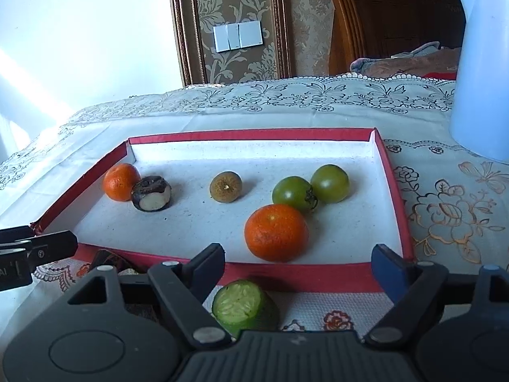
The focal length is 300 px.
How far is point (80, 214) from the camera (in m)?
0.264
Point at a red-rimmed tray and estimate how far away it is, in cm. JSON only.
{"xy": [396, 194], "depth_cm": 22.0}
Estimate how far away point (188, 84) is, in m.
0.898
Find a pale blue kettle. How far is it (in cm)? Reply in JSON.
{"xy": [505, 80], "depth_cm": 27.7}
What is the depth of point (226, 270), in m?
0.176
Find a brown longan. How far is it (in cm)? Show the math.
Position in the image: (226, 186)
Opposite edges: (209, 187), (242, 187)
Size in pixels = 242 - 209 = 33 px
True size ≈ 3.0 cm
Distance = focal length · true size / size in pixels = 300 · 3.0 / 33 = 27.3 cm
